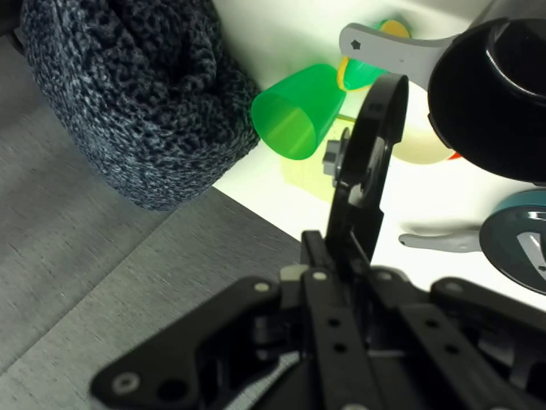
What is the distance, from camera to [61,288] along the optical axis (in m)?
0.929

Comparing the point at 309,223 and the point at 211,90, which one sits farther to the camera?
the point at 309,223

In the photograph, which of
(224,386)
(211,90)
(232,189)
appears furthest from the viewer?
(232,189)

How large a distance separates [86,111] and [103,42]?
6.9 cm

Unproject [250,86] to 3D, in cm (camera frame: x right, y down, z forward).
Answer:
(-2.6, -13.6, 47.7)

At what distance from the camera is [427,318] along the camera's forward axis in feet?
0.335

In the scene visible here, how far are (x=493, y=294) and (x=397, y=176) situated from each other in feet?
1.200

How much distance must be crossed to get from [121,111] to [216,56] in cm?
15.2

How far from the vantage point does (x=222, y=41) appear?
1.620 feet

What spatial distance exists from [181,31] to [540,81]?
31.6 centimetres

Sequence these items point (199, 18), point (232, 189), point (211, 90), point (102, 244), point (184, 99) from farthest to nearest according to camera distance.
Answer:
point (102, 244) > point (232, 189) > point (211, 90) > point (199, 18) > point (184, 99)

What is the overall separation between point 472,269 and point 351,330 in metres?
0.460

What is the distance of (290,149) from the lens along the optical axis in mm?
442

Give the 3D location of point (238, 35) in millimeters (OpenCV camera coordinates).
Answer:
(-40, -194, 475)

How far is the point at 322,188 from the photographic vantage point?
0.558 metres

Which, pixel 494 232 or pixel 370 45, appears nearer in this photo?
pixel 370 45

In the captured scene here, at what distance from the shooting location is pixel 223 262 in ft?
3.180

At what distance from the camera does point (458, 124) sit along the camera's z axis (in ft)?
1.016

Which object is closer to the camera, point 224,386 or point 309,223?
point 224,386

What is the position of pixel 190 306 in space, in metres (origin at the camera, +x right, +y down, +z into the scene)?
(-0.182, 0.224, 0.909)

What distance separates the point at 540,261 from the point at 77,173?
1.066 m

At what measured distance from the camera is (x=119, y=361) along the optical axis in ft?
0.296

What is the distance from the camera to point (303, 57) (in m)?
0.440
